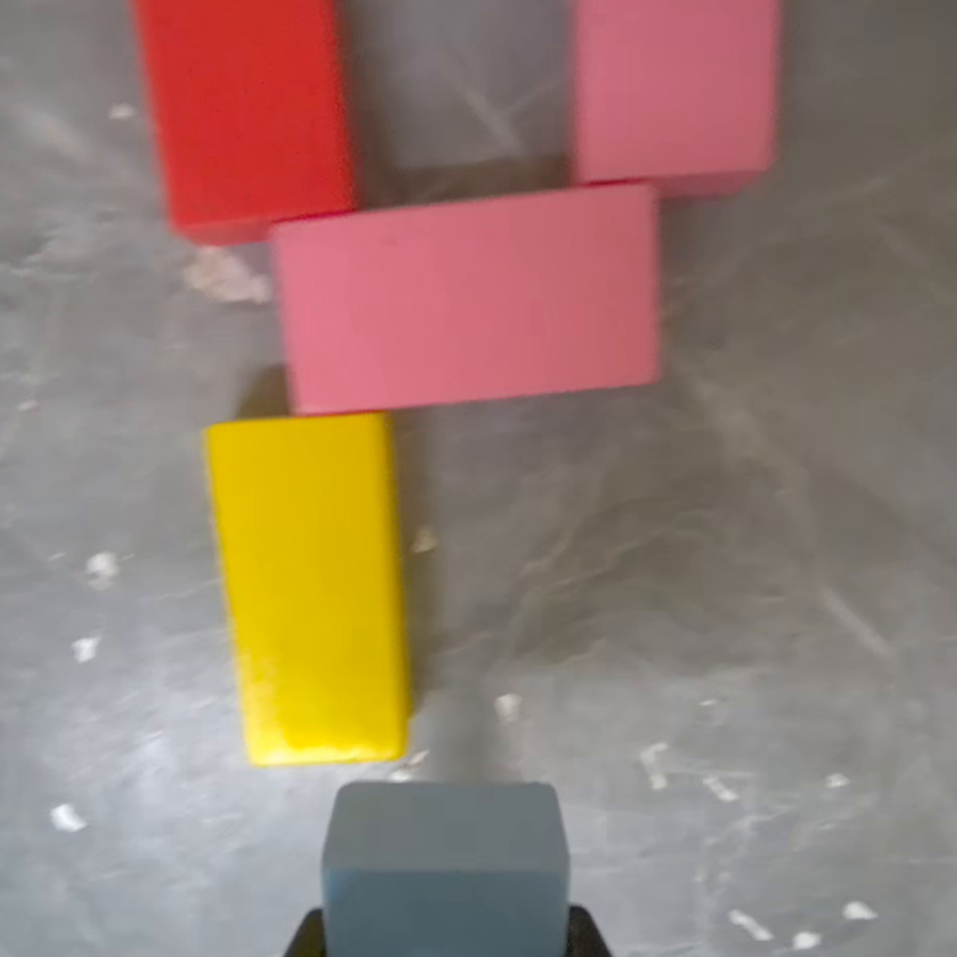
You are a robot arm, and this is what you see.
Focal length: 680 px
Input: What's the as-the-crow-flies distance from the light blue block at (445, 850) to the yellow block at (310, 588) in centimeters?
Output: 5.6 cm
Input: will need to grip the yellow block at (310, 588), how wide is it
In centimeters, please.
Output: 3.3 cm
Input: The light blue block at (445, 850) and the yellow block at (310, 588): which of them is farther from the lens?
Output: the yellow block
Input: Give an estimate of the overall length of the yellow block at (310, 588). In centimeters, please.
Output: 6.0 cm
